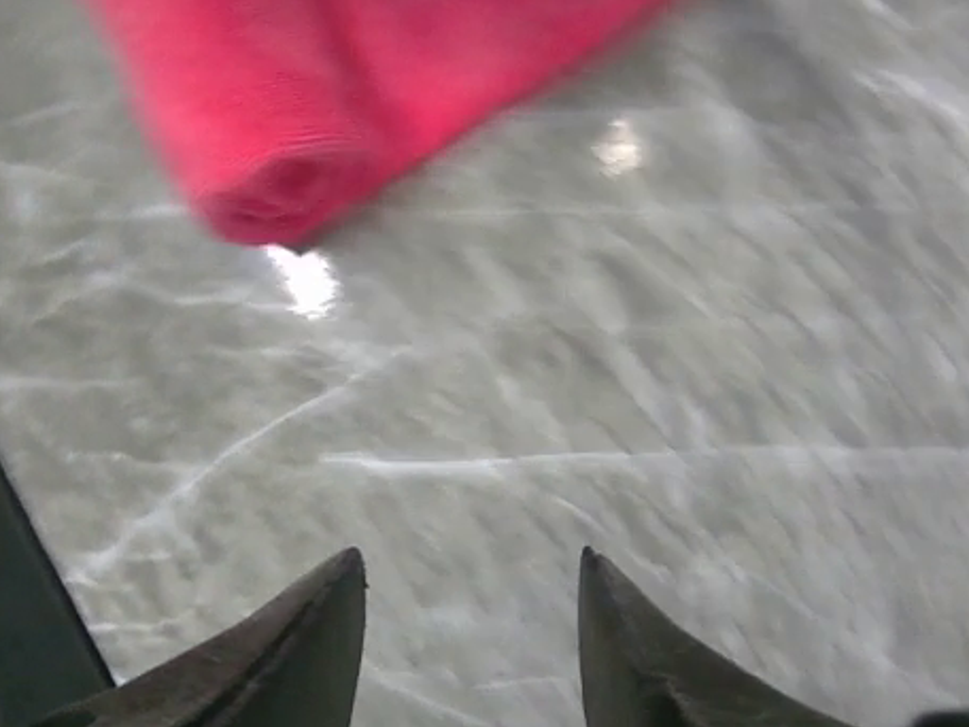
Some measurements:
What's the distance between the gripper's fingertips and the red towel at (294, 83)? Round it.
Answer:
From the fingertips, the distance to the red towel comes to 14 cm.
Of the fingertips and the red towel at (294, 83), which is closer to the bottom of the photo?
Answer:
The fingertips are closer to the bottom edge than the red towel at (294, 83).
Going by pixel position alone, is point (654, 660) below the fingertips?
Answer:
Yes.
